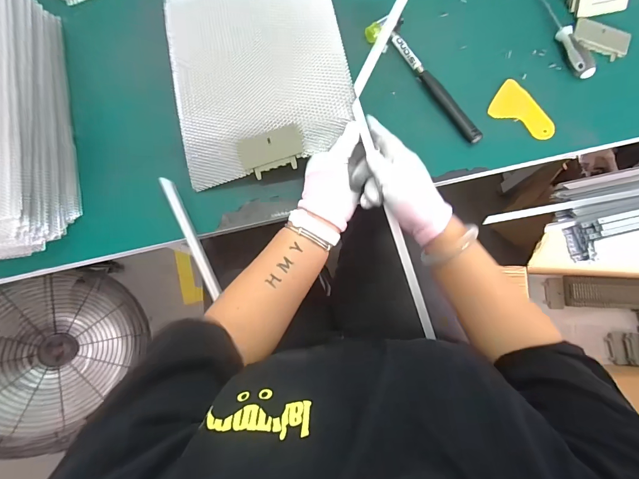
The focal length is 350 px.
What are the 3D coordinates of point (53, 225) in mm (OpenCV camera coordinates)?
(-328, -19, 455)

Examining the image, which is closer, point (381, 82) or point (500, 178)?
point (381, 82)

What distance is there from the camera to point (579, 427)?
0.26 metres

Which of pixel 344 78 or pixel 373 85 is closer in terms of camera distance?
pixel 344 78

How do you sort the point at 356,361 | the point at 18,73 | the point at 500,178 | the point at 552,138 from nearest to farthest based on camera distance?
1. the point at 356,361
2. the point at 18,73
3. the point at 552,138
4. the point at 500,178

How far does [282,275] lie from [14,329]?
0.83 metres

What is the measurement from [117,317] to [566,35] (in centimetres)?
121.0

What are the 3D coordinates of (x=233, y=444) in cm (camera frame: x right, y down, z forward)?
(-5.7, 13.9, 24.4)

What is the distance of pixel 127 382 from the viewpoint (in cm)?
32.2

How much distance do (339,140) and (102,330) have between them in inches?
35.31

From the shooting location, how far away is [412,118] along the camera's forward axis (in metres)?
0.53

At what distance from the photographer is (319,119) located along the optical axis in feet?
1.52

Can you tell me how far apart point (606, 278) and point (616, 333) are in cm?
15.5

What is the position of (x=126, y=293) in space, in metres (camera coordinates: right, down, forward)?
(-0.589, 0.163, 1.115)

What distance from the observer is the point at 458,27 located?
543mm

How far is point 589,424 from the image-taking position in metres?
0.26

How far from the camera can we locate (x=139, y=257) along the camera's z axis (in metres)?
1.19

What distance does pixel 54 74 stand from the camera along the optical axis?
50.2 centimetres

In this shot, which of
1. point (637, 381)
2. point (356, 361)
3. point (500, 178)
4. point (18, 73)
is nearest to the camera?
point (356, 361)

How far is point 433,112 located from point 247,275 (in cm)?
36.5

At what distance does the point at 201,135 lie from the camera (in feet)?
1.63

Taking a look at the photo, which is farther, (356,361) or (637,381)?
(637,381)
